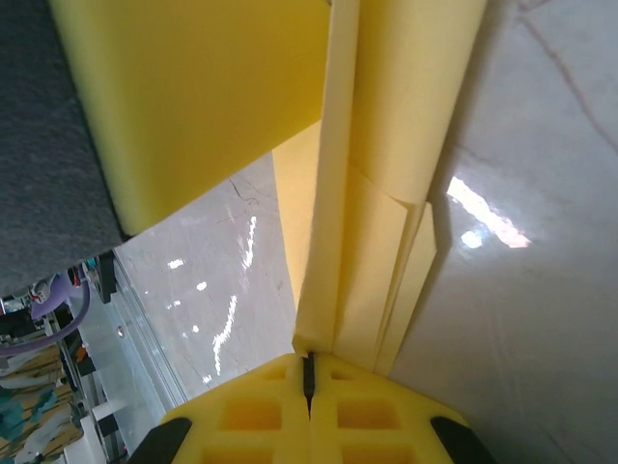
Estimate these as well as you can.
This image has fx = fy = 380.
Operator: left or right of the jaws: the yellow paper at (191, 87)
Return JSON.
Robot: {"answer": "left"}
